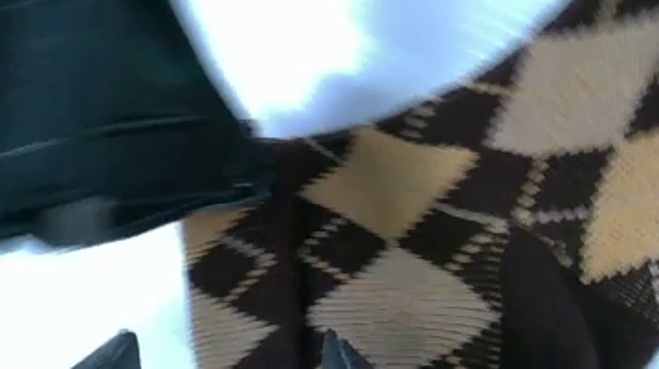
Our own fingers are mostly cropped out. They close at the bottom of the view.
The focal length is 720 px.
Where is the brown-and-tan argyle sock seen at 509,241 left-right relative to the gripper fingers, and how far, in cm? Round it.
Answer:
7 centimetres to the right.
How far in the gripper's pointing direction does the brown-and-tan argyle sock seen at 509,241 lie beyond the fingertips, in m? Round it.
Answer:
Approximately 0.05 metres.
